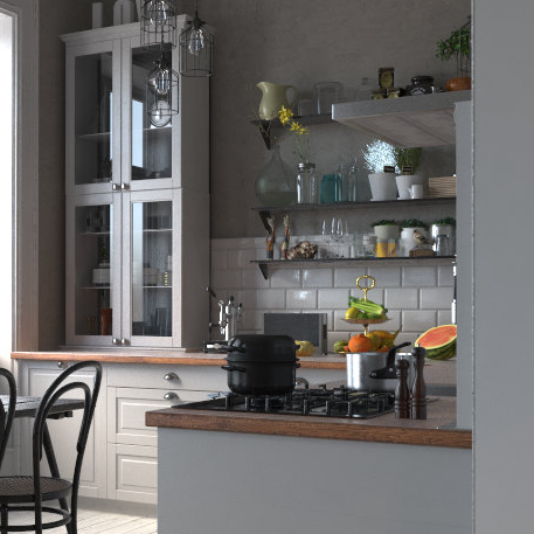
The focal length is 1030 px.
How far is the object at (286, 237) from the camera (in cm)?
582.4
